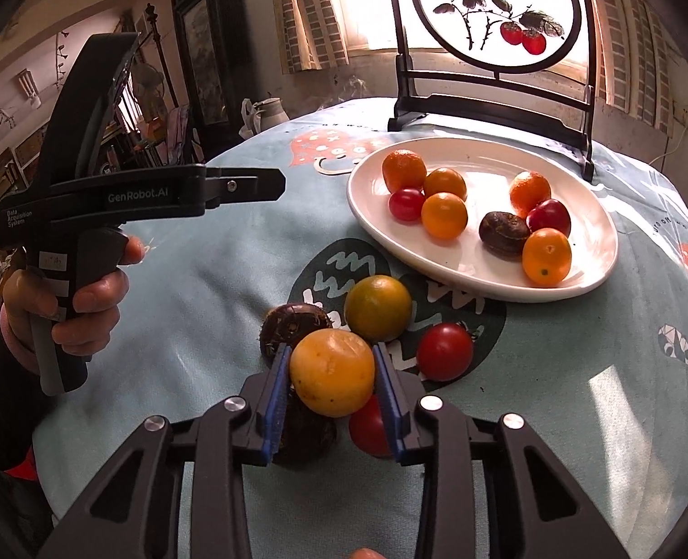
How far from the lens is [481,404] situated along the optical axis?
0.123 m

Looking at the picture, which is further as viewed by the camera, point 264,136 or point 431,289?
point 264,136

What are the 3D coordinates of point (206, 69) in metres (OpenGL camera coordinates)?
(-0.795, 1.245, -1.150)

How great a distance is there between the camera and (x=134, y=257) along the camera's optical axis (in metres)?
0.130

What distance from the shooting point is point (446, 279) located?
146 mm

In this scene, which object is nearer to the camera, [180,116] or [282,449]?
[282,449]

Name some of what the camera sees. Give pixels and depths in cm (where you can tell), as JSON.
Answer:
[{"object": "dark wrinkled fruit", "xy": [293, 326], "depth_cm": 13.7}, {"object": "white oval plate", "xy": [483, 275]}, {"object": "red tomato", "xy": [444, 351], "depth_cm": 12.8}, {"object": "yellow-orange fruit", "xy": [332, 378], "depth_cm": 9.8}, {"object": "green-orange fruit", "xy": [377, 308], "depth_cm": 14.3}]

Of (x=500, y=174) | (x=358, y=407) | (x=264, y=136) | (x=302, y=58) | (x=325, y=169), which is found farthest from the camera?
(x=302, y=58)

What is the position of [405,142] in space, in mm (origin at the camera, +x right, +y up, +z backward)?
(72, 159, -292)

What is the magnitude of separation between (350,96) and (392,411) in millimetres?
1220

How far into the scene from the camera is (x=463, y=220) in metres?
0.184

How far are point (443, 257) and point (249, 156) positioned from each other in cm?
35.4

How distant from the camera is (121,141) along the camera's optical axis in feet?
8.566

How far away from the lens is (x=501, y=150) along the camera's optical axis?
0.276m

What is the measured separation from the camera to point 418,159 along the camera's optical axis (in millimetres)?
222

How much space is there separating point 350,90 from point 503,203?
1.039m

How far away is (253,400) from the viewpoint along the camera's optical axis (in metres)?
0.081

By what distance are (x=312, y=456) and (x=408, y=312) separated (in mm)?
92
